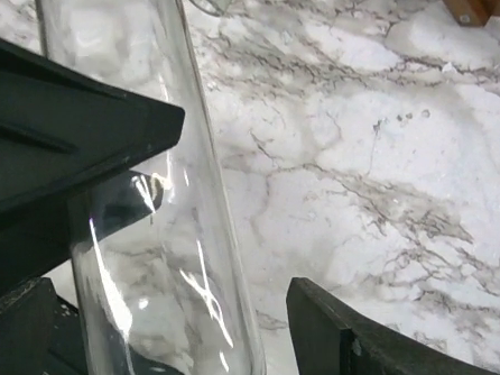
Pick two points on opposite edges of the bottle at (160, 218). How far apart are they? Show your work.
Actual size ≈ 5.3 cm
Endpoints: (72, 232), (227, 208)
Apparent size = sqrt((227 - 72)^2 + (232 - 208)^2) = 157 px
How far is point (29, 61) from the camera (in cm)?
14.2
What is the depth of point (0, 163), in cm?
14.0
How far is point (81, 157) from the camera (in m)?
0.144
